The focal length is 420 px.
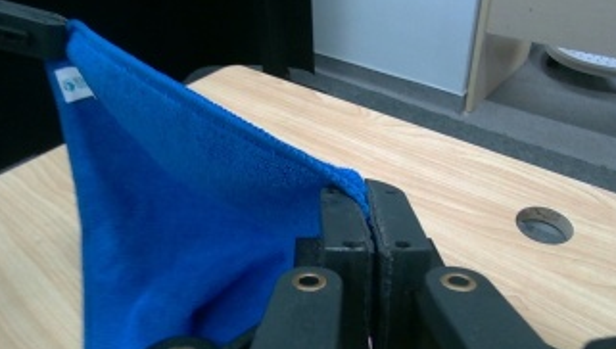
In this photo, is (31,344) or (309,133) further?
(309,133)

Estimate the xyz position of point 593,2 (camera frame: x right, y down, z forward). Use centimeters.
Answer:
(82.8, -49.8, 118.7)

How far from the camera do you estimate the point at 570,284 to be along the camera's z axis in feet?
1.082

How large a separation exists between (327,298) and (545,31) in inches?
60.58

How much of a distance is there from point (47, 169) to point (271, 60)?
4.255 ft

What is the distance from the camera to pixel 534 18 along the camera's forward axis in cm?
131.9

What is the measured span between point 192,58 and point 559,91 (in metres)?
1.475

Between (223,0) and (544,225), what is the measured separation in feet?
4.930

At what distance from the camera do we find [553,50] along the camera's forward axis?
1744mm

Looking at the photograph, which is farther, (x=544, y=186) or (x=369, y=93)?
(x=369, y=93)

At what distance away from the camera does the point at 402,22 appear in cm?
160.8

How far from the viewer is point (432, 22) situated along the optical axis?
152.4cm

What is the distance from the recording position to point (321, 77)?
6.411 feet

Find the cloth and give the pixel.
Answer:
[165,236]

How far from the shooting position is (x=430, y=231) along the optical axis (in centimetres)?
39.1

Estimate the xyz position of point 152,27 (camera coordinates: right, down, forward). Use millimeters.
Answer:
(-535, -506, 1467)

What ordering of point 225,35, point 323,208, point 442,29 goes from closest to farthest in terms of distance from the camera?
point 323,208 → point 442,29 → point 225,35

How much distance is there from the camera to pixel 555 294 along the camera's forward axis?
1.066 feet
